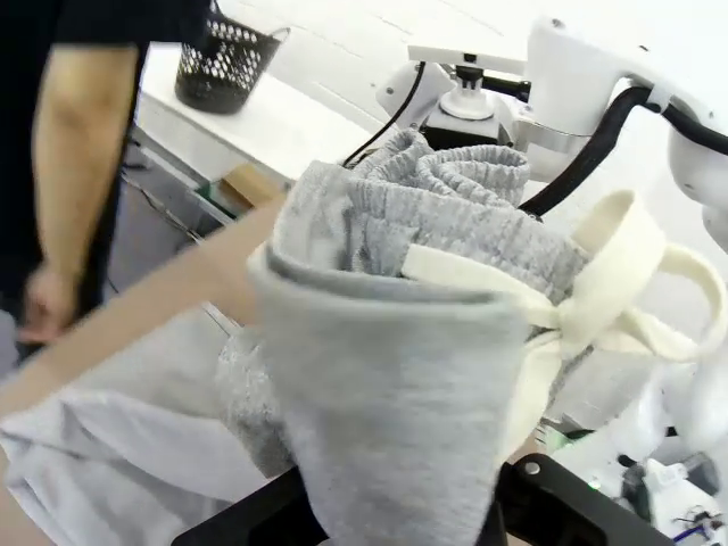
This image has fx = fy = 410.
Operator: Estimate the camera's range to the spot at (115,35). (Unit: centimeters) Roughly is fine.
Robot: Around 23 cm.
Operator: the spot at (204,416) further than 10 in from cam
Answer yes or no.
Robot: Yes.
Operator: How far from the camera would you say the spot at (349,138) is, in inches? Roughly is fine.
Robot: Around 43 in.
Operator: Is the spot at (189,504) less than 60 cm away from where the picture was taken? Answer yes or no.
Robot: Yes.
